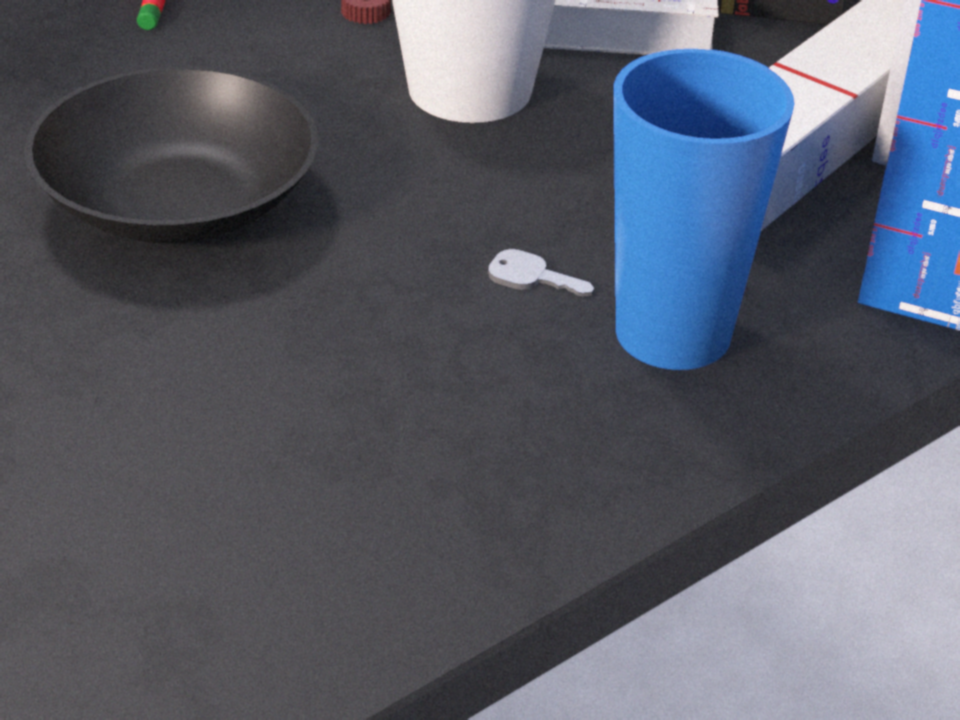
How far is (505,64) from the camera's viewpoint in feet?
2.776

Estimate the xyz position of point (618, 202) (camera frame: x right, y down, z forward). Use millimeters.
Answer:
(53, -60, 700)

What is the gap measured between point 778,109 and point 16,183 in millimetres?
343

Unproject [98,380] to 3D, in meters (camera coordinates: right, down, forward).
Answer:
(-0.148, 0.008, 0.714)

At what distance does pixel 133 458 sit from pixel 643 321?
0.203 m

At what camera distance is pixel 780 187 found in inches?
31.61

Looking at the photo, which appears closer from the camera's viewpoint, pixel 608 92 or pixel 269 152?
pixel 269 152

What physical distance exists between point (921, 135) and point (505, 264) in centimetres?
18.0

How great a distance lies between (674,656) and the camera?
1.714 meters

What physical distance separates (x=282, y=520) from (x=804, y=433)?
0.203 m

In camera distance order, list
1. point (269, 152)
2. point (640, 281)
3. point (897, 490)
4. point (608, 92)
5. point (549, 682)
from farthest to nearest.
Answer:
point (897, 490) > point (549, 682) > point (608, 92) > point (269, 152) > point (640, 281)

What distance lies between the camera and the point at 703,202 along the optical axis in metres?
0.671

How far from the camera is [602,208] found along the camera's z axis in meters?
0.817

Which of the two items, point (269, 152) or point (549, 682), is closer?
point (269, 152)

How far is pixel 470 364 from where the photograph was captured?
73.0 cm

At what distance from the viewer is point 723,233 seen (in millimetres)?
684

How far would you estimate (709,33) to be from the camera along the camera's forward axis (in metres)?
0.915
